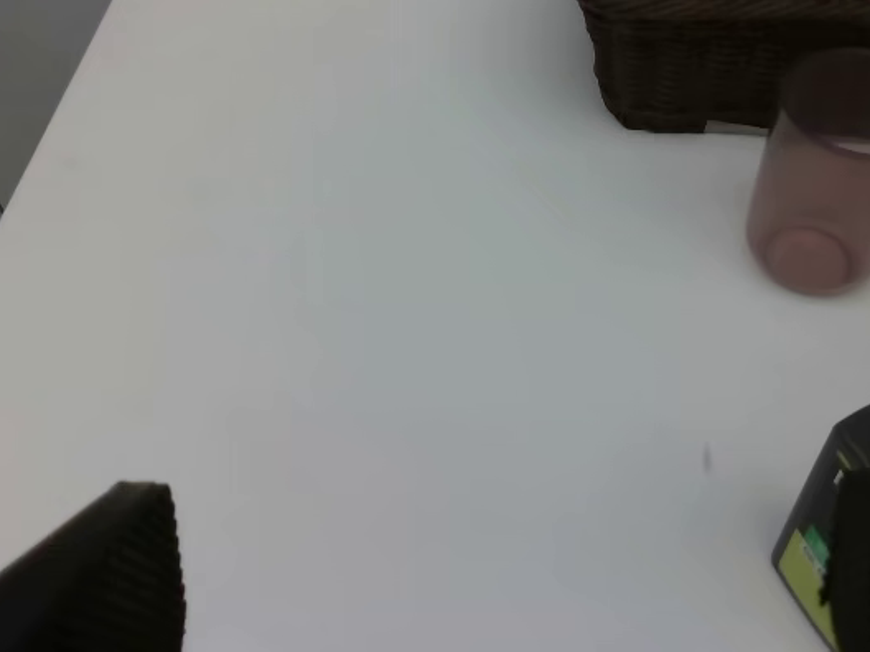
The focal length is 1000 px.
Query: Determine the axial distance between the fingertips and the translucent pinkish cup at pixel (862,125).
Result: Approx. 0.290 meters
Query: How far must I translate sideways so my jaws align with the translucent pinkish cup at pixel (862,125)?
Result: Right by 0.152 meters
